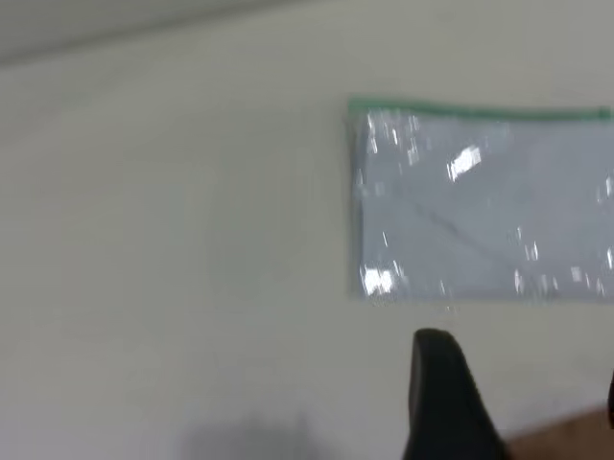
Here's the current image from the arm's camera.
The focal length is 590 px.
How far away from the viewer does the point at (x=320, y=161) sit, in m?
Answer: 0.665
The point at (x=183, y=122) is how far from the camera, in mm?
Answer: 667
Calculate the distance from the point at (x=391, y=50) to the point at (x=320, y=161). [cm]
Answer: 16.6
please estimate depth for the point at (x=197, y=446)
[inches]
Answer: 22.6
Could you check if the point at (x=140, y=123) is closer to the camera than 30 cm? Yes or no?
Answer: No
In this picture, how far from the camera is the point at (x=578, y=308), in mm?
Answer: 630
